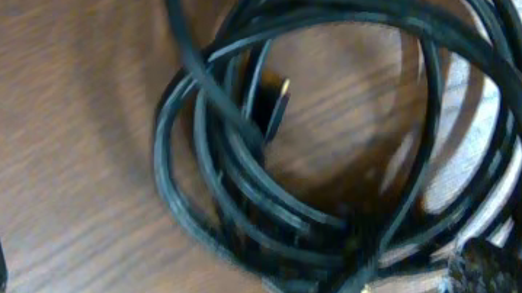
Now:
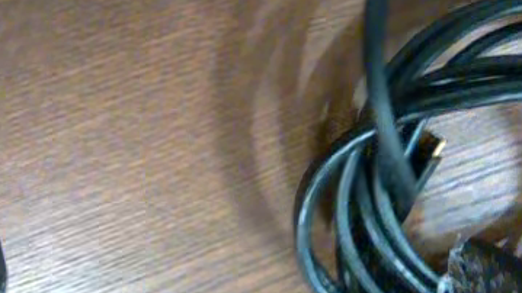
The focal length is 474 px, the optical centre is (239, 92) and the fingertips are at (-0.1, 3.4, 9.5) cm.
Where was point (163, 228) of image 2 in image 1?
[52, 194]
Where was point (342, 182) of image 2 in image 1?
[196, 128]
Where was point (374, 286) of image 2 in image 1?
[254, 227]
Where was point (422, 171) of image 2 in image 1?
[272, 110]
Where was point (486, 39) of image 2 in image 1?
out of view
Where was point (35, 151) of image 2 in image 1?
out of view
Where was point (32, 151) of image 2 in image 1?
out of view
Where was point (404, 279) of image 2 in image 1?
[275, 215]
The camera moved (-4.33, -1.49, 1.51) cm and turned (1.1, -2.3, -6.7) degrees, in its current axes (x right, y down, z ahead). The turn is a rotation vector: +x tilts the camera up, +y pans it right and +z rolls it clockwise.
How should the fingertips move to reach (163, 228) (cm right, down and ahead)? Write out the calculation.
Match in image 1: (52, 194)
Lens distortion: small
Corrected for the turn = (52, 194) rotated by (-1.1, 2.3, 6.7) degrees = (62, 181)
Parallax in x = 62 − 163 = -101 px
Pixels from centre = 62 − 239 = -177 px
Depth = (focal length × move right − pixels from centre × move ahead) / parallax = (474 × (-4.33) − (-177) × 1.51) / (-101) = (-2052.42 − (-267.27)) / (-101) = -1785.15 / (-101) = 17.7 cm
Right of the camera = (x − centre x) × depth / focal length = (163 − 239) × 17.7 / 474 = -2.8 cm
Down from the camera = (y − centre y) × depth / focal length = (228 − 92) × 17.7 / 474 = 5.1 cm
Offset = (right, down, depth) − fingertips = (-2.8, 5.1, 17.7) − (-0.1, 3.4, 9.5) = (-2.7, 1.7, 8.2) cm
Is that point where the fingertips would close? no
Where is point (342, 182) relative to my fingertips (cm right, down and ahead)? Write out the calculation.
Match in image 1: (196, 128)
Lens distortion: small
Corrected for the turn = (196, 128) rotated by (-1.1, 2.3, 6.7) degrees = (211, 133)
Parallax in x = 211 − 342 = -131 px
Pixels from centre = 211 − 239 = -28 px
Depth = (focal length × move right − pixels from centre × move ahead) / parallax = (474 × (-4.33) − (-28) × 1.51) / (-131) = (-2052.42 − (-42.28)) / (-131) = -2010.14 / (-131) = 15.3 cm
Right of the camera = (x − centre x) × depth / focal length = (342 − 239) × 15.3 / 474 = 3.3 cm
Down from the camera = (y − centre y) × depth / focal length = (182 − 92) × 15.3 / 474 = 2.9 cm
Offset = (right, down, depth) − fingertips = (3.3, 2.9, 15.3) − (-0.1, 3.4, 9.5) = (3.4, -0.5, 5.8) cm
Is that point where the fingertips would close? no
